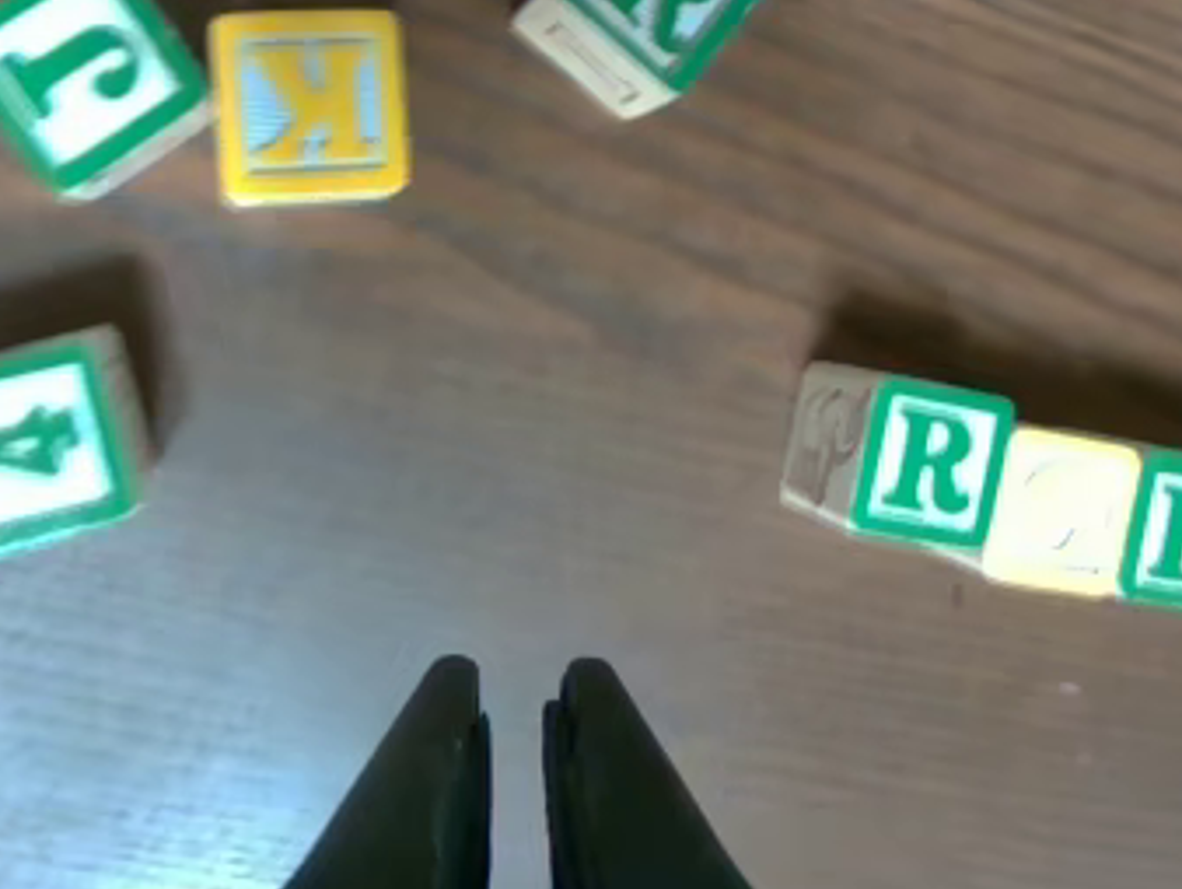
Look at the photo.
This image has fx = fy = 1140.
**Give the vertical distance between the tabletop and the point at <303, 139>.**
It's 1.2 in up.

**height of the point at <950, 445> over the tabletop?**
Its height is 1.2 in.

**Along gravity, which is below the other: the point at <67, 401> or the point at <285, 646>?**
The point at <285, 646> is lower.

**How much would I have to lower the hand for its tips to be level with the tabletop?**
The tips are 5.2 in up.

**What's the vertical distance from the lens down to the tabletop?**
The camera is at 8.7 in.

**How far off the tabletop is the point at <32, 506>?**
Its height is 1.2 in.

